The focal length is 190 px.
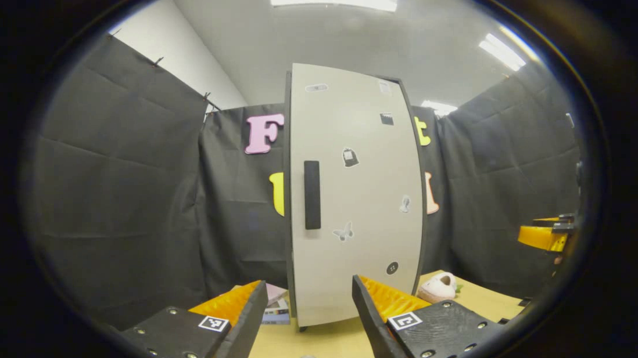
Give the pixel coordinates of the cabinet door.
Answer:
(354, 198)

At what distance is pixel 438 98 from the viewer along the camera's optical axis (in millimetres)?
2399

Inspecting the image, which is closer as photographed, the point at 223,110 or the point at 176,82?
the point at 176,82

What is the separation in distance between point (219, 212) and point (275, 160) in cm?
53.0

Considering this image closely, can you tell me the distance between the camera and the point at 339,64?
2.154m

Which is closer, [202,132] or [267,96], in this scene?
[202,132]

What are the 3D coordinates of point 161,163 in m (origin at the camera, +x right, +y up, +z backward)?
(-0.890, 0.104, -0.771)

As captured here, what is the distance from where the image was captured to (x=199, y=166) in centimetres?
111.9

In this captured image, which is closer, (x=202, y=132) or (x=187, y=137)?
(x=187, y=137)

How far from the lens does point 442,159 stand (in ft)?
3.555

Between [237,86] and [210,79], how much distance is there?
0.956 metres

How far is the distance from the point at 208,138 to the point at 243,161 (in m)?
0.377

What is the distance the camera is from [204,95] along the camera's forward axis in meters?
1.247

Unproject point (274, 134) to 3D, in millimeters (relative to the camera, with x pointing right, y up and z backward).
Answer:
(-316, 368, -1275)

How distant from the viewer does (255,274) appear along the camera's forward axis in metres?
0.935

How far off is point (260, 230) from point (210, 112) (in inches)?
47.08

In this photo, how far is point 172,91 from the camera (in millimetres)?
819

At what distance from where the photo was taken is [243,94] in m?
2.881
